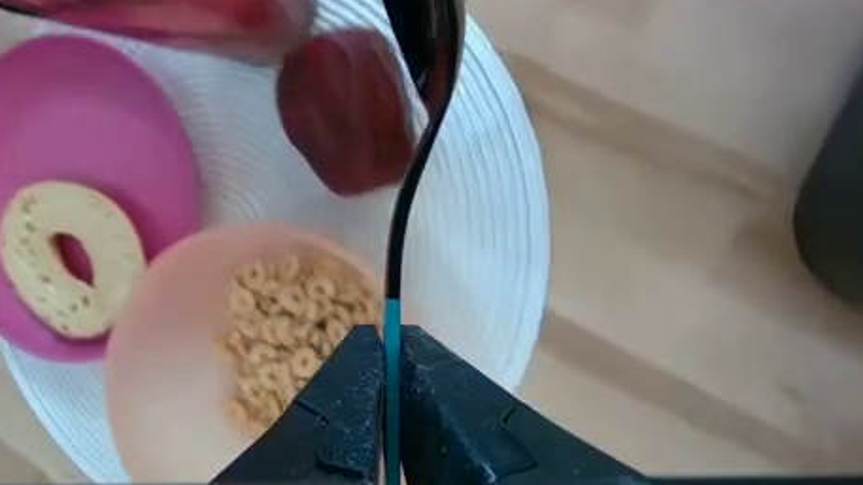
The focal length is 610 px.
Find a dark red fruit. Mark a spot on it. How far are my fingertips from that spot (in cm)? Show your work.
Where the fingertips would meet: pixel (406, 359), depth ≈ 10.9 cm
Dark red fruit: pixel (340, 97), depth ≈ 26.9 cm
Ahead = object depth − fingertip depth = 26.9 − 10.9 = 16.0 cm
Right of the fingertips ≈ -1.3 cm
Down from the fingertips ≈ -8.9 cm
Total distance = √(ahead² + right² + down²) = √(16.0² + (-1.3)² + (-8.9)²) = 18.4 cm
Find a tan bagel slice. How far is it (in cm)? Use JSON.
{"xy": [55, 208], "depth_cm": 38.1}
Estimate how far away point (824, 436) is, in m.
0.274
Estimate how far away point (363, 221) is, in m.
0.334
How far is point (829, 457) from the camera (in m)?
0.274
